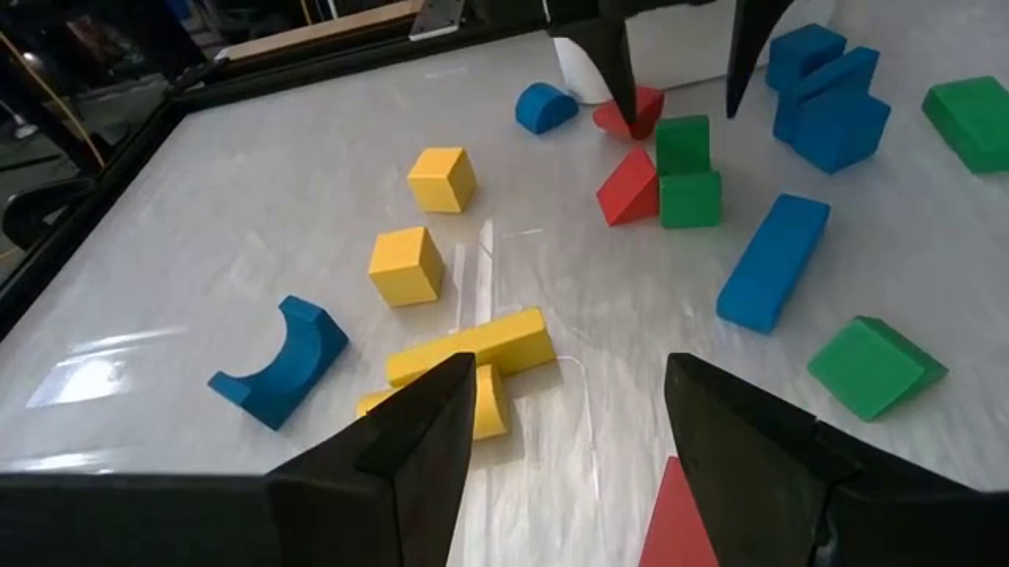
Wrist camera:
**Which is nearer to bumping into the top border of the picture: the blue arch block at [544, 109] or the long yellow block at [510, 344]?**
the blue arch block

**Suppose one were moved onto the camera's line of sight to the other, both keeping their distances. Which of the blue arch block at [544, 109] or the long yellow block at [510, 344] would be blocked?**
the blue arch block

